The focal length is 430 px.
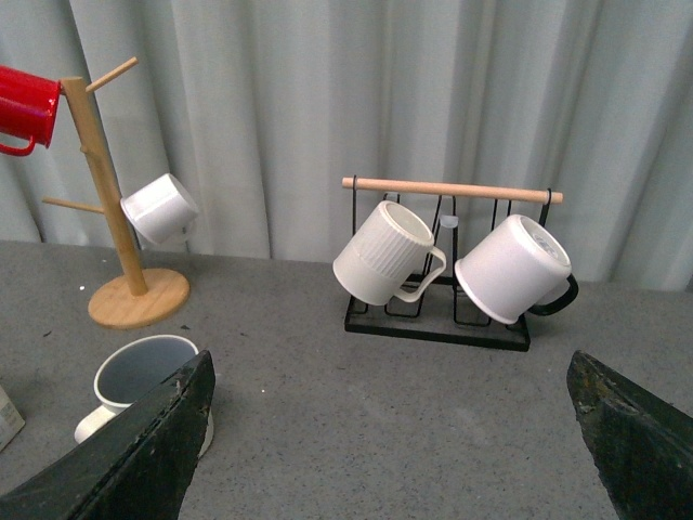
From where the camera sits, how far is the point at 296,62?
0.540 meters

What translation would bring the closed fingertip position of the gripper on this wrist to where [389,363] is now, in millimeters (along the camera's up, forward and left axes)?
(-91, 397, -41)

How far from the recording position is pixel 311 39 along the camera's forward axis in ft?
1.706

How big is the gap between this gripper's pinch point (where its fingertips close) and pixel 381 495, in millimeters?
313

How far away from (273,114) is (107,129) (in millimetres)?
231

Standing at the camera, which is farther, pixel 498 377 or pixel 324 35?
pixel 324 35

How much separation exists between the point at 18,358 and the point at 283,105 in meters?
0.448

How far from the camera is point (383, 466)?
0.385 meters

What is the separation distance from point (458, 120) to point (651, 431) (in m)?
0.546

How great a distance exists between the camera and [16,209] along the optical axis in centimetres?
71.6

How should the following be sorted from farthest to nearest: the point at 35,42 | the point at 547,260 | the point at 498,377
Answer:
the point at 35,42 > the point at 498,377 > the point at 547,260

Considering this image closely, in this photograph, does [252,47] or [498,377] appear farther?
[252,47]

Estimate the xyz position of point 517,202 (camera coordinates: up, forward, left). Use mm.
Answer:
(76, 519, -205)

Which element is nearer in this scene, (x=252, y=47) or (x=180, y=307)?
(x=252, y=47)

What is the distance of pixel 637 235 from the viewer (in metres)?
0.645

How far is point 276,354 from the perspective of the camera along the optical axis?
1.671ft

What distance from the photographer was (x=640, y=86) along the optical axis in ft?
1.698

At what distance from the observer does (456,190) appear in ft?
1.616

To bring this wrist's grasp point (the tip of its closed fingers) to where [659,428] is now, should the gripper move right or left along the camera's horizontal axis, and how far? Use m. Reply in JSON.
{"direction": "right", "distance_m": 0.046}

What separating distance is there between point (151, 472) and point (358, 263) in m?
0.413

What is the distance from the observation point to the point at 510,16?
1.698 feet

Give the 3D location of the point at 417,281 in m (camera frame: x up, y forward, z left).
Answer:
(-0.020, 0.536, -0.087)

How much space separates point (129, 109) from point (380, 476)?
21.72 inches

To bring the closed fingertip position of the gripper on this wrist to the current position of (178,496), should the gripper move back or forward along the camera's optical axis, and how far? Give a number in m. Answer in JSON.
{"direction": "back", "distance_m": 0.018}

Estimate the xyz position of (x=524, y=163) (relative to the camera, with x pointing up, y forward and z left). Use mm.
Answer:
(137, 577, -238)

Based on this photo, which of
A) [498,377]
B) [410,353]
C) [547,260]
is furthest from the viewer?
[410,353]

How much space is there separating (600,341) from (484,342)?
0.490ft
